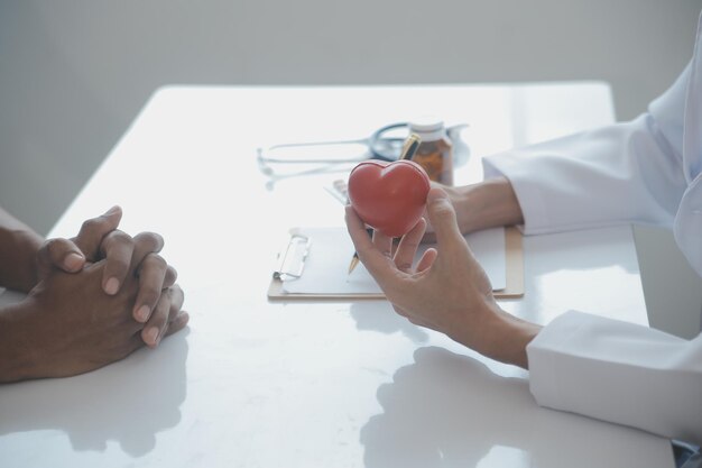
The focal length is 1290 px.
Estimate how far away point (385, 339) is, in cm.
139.1
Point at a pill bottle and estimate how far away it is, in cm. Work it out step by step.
Position in the image: (434, 148)
Endpoints: (423, 117), (445, 184)
Span in pixels = √((445 - 423)² + (184 - 117)²) = 71 px
Real span ≈ 9.0 cm
Distance from the camera = focal length × real span / span in pixels = 1290 × 9.0 / 71 = 163.5 cm
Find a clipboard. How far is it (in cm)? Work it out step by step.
Position in the image: (306, 245)
Endpoints: (275, 269), (522, 265)
Span in pixels = √((522 - 275)² + (269 - 265)²) = 247 px
Real span ≈ 29.2 cm
Distance from the camera = focal length × real span / span in pixels = 1290 × 29.2 / 247 = 152.5 cm
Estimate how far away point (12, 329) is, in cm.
138.3
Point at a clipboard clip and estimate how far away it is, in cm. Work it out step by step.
Position in the image: (293, 257)
Endpoints: (282, 280), (304, 236)
Span in pixels = √((304 - 282)² + (280 - 236)²) = 49 px
Real span ≈ 5.9 cm
Distance from the camera = focal length × real span / span in pixels = 1290 × 5.9 / 49 = 155.3 cm
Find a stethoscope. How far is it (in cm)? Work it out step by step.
Position in the image: (371, 145)
Endpoints: (257, 161), (459, 136)
Span in pixels = √((459 - 257)² + (161 - 136)²) = 204 px
Real span ≈ 28.0 cm
Distance from the camera = focal length × real span / span in pixels = 1290 × 28.0 / 204 = 177.1 cm
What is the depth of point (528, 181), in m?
1.601
